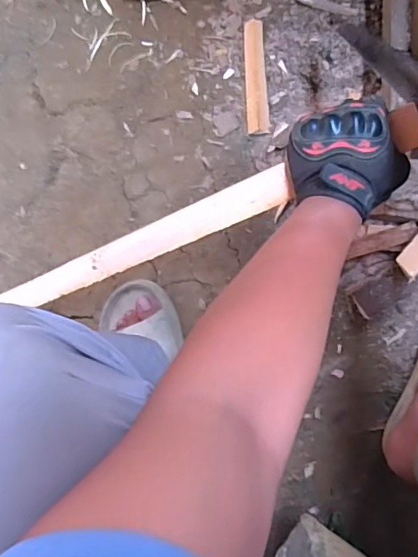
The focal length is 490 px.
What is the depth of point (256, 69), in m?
0.744
